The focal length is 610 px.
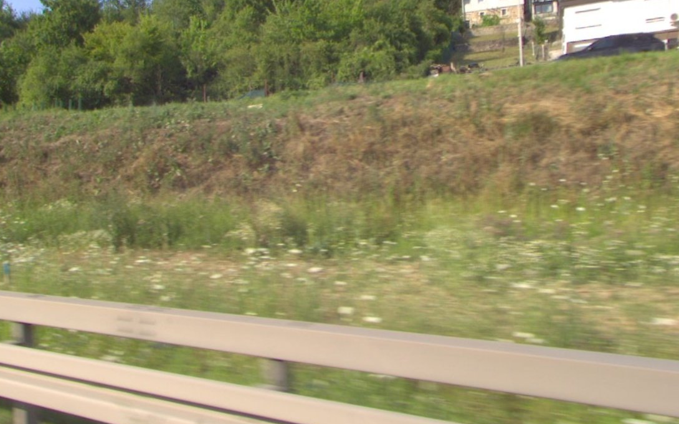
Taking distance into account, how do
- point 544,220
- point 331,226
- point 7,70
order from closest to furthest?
point 544,220, point 331,226, point 7,70

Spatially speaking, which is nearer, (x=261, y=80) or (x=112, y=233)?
(x=112, y=233)

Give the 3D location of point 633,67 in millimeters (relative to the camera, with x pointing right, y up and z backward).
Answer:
(10726, 5127, -23405)

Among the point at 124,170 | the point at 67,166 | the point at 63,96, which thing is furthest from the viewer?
the point at 63,96

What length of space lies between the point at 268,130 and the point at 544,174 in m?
9.71

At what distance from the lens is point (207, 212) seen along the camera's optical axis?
17.0 meters

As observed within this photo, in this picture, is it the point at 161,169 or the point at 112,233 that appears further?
the point at 161,169

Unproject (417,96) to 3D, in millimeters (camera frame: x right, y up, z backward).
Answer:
(2889, 4229, -23451)

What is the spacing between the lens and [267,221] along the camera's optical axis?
15.8m

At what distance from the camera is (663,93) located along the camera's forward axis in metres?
19.9

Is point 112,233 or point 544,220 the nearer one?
point 544,220

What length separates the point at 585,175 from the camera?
17.8 meters

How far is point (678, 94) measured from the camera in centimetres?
1966

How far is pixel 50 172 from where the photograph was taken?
23.9 meters

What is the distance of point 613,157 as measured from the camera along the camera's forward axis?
59.2 feet

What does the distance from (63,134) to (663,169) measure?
23334 mm

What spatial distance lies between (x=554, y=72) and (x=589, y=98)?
162 inches

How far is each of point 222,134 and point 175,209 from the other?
5.16m

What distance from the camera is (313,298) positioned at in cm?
696

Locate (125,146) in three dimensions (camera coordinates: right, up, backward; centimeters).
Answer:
(-837, 244, -2323)

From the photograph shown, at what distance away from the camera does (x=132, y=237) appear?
55.7ft

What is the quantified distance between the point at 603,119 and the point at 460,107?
4.20 metres

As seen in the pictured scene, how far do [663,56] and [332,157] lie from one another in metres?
13.7
